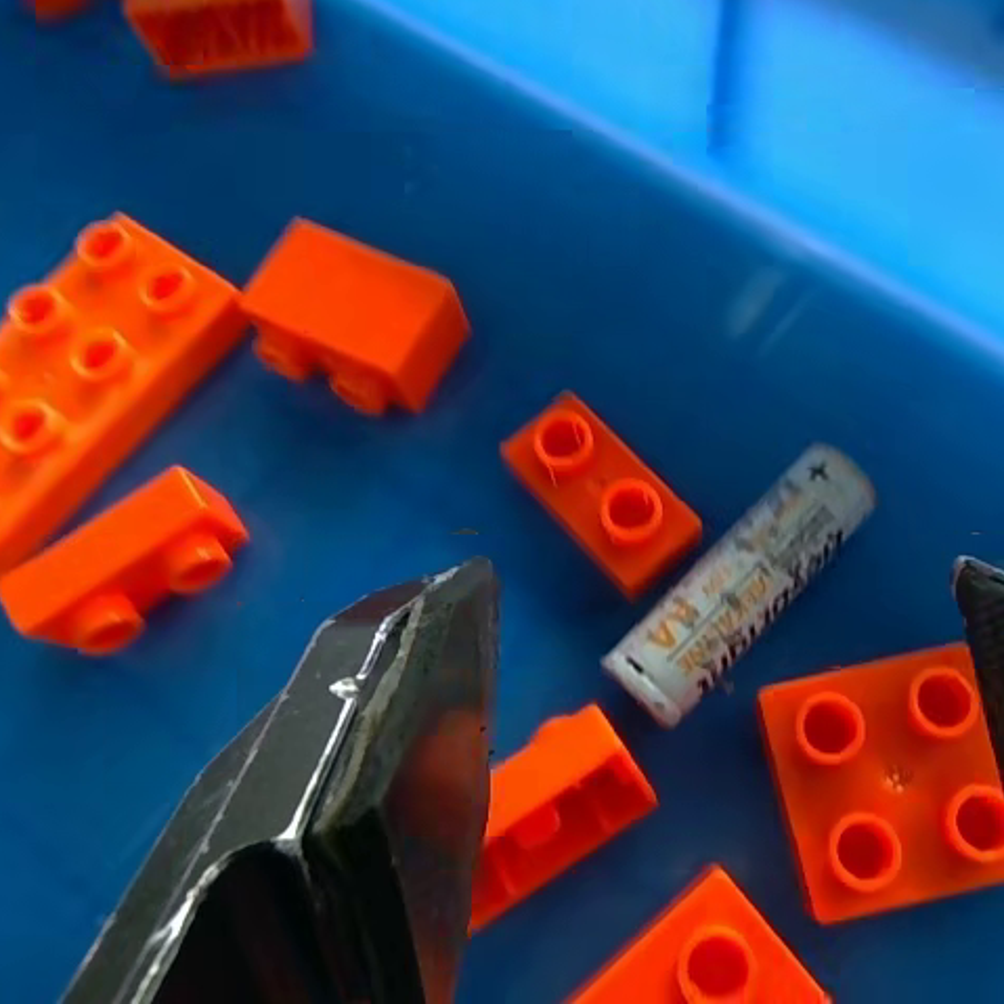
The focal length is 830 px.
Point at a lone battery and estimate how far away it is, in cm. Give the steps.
Pixel: (738, 583)
Edges: (635, 697), (856, 468)
Apparent size = sqrt((856 - 635)^2 + (697 - 468)^2) = 318 px
True size ≈ 4.9 cm
Depth = focal length * true size / apparent size = 830 * 4.9 / 318 = 12.8 cm
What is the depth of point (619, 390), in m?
0.14
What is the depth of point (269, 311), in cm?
13.4
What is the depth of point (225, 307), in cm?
14.2
